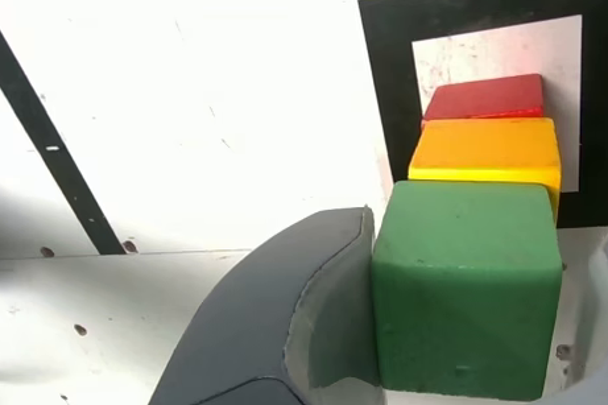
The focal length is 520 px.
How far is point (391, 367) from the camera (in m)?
0.122
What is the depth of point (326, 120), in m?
0.226
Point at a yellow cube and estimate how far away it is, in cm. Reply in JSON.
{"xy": [496, 151], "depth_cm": 14.7}
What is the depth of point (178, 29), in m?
0.217
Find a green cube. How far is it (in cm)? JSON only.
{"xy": [467, 265], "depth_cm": 10.9}
